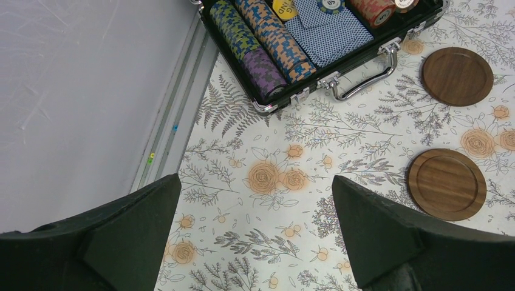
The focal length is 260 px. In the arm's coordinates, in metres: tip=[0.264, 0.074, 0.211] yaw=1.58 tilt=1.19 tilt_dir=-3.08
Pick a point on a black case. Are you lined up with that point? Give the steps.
Black case: at (404, 25)
Where the gripper would land if it went straight down: (273, 209)
Offset right in the image ≈ 0.180 m
Offset up in the image ≈ 0.234 m
Image right, in the arm's axes = (cos(yaw), sin(yaw)) = (cos(1.58), sin(1.58)) = (-0.009, 1.000)
Image up, in the arm's axes = (-sin(yaw), cos(yaw)) = (-1.000, -0.009)
Move = offset right * image right + offset up * image up = 0.180 * (-0.009, 1.000) + 0.234 * (-1.000, -0.009) = (-0.236, 0.178) m
Target = tip + move = (0.264, 0.074) + (-0.236, 0.178) = (0.028, 0.252) m
Distance to move = sqrt((-0.236)^2 + 0.178^2) = 0.296 m
Lined up (within 0.02 m)? 0.296 >= 0.02, so no
